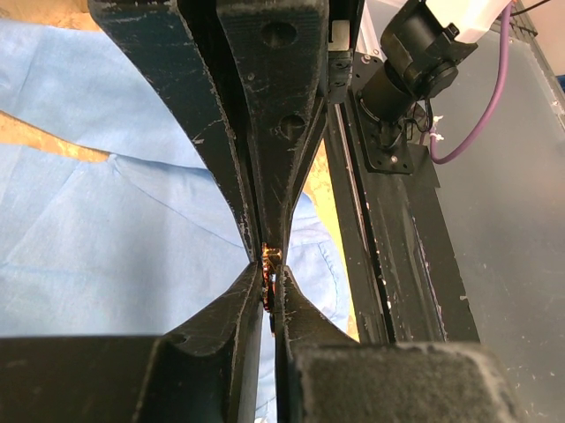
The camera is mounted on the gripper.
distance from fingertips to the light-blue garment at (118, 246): 18.0 centimeters
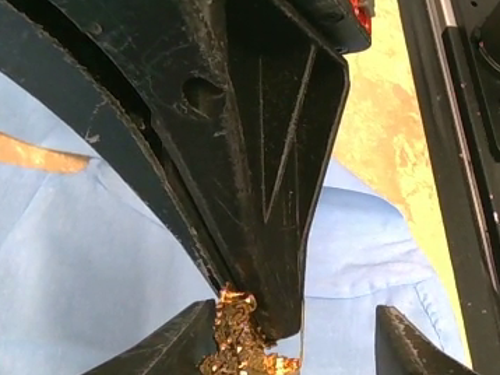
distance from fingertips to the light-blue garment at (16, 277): 20.3 centimeters
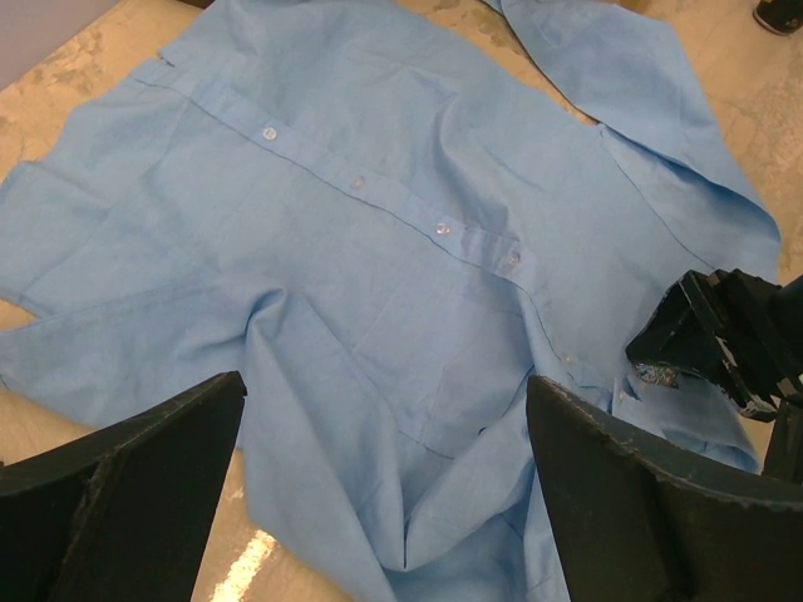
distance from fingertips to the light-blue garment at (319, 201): 28.9 centimeters
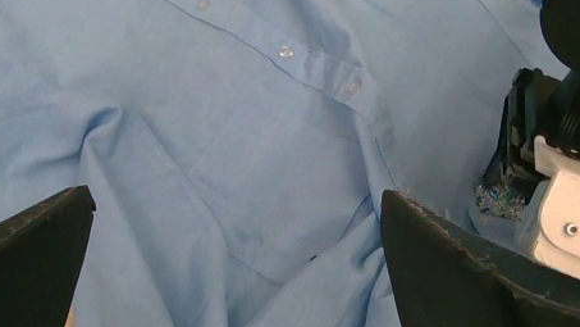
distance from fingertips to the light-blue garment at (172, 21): 29.4 centimeters
